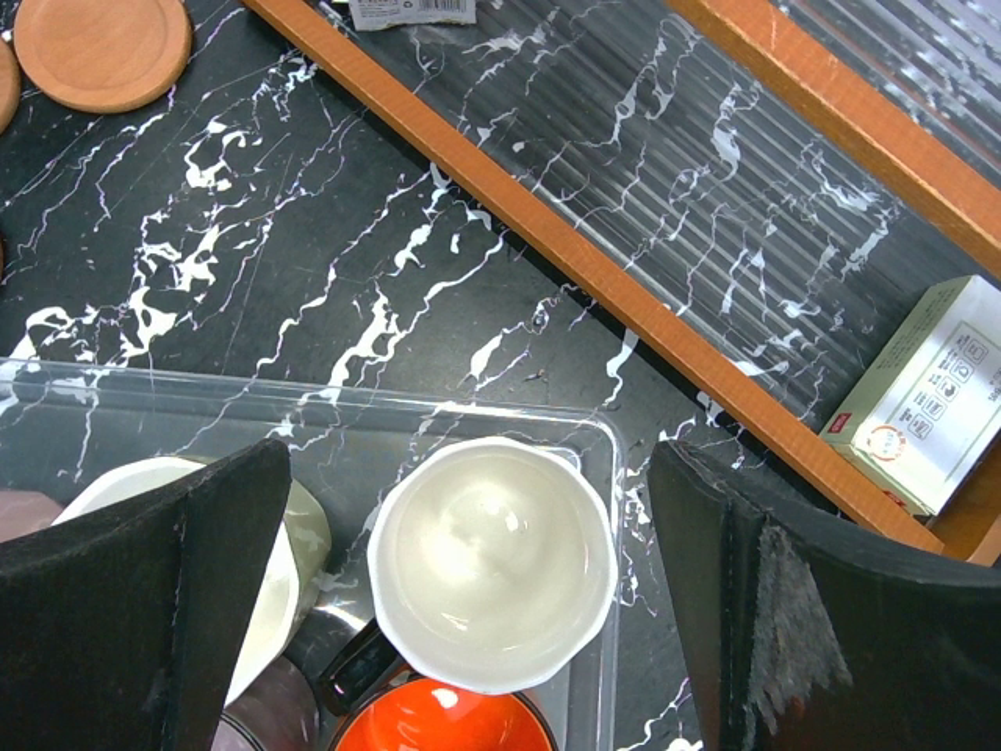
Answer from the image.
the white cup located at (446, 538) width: 0.082 m.
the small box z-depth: 0.297 m.
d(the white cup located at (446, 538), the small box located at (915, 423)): 0.237 m.
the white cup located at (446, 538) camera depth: 0.223 m.
